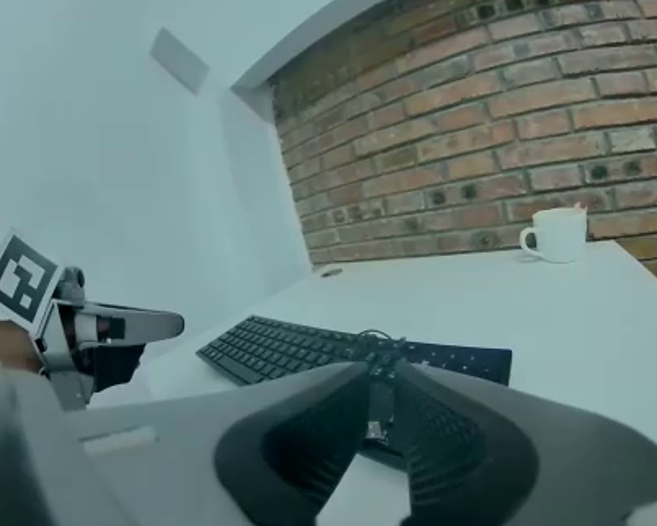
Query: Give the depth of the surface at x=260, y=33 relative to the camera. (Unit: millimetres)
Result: 538 mm.
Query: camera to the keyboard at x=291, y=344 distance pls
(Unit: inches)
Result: 13.0 in.
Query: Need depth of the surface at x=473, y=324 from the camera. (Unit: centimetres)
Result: 26.6 cm.
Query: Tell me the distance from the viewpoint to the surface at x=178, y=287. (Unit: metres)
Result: 0.688 m.
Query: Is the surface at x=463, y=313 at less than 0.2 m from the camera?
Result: No.
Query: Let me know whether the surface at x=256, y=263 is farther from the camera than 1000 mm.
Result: No.
